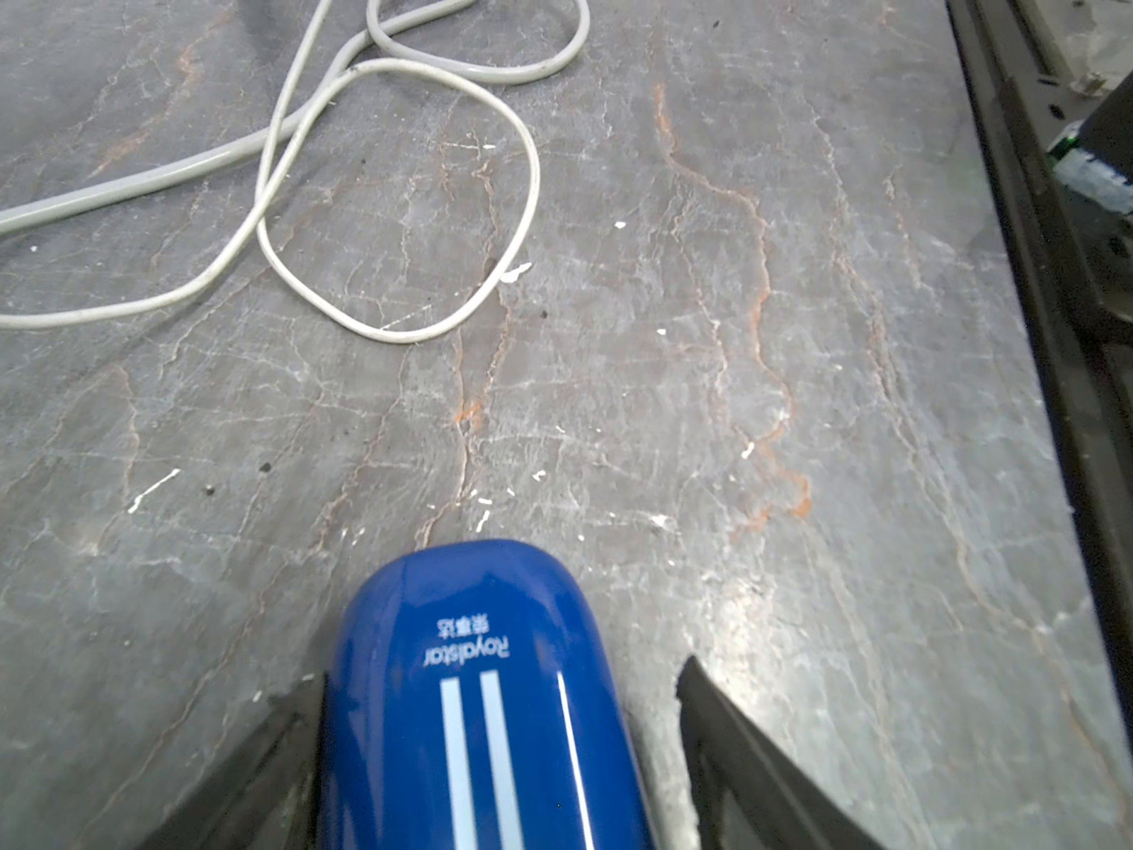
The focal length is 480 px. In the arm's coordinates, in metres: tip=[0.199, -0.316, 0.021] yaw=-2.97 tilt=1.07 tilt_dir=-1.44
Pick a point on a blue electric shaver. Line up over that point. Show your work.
Blue electric shaver: pixel (472, 706)
Spot straight below the gripper: (502, 698)
Offset right in the picture ≈ -0.007 m
Offset up in the picture ≈ -0.003 m
Picture right, in the arm's axes = (cos(yaw), sin(yaw)) = (cos(-2.97), sin(-2.97)) = (-0.985, -0.171)
Picture up, in the arm's axes = (-sin(yaw), cos(yaw)) = (0.171, -0.985)
Move = offset right × picture right + offset up × picture up = -0.007 × (-0.985, -0.171) + (-0.003) × (0.171, -0.985) = (0.006, 0.004) m
Target = tip + move = (0.199, -0.316) + (0.006, 0.004) = (0.205, -0.312) m
Length of the move = √(0.006² + 0.004²) = 0.007 m
Lined up to begin with (within 0.02 m)? 0.007 < 0.02, so yes
